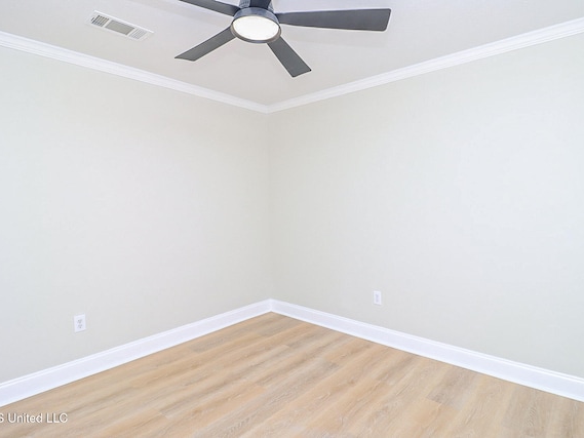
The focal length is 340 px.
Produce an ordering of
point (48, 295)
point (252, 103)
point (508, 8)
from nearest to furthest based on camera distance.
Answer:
point (508, 8) → point (48, 295) → point (252, 103)

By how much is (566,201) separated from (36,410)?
3755 mm

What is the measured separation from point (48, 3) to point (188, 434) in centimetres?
259

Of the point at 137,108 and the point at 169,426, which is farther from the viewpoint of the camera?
the point at 137,108

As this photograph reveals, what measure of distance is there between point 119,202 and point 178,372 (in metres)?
1.47

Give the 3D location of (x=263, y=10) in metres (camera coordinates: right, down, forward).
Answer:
(-0.13, -0.93, 1.50)

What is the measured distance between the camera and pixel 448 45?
7.96 feet

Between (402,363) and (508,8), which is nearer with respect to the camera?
(508,8)

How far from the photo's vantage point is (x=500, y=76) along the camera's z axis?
2.41 m

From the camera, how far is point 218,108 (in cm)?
356

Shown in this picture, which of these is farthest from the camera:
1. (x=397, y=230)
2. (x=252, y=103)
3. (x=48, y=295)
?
(x=252, y=103)

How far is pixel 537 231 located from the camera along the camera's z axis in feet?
7.51

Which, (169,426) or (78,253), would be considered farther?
(78,253)

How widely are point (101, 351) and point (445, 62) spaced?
11.8 ft

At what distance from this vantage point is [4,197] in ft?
7.71

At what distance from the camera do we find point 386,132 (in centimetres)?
304

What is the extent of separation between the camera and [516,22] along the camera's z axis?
2093mm

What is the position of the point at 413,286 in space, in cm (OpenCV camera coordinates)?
(107, 60, 292)

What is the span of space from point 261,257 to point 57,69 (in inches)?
100

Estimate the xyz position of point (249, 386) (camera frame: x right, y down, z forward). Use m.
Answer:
(-0.31, 1.23, 2.48)

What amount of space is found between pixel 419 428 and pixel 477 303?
3.56ft

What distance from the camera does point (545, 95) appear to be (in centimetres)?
223

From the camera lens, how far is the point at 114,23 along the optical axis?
213cm
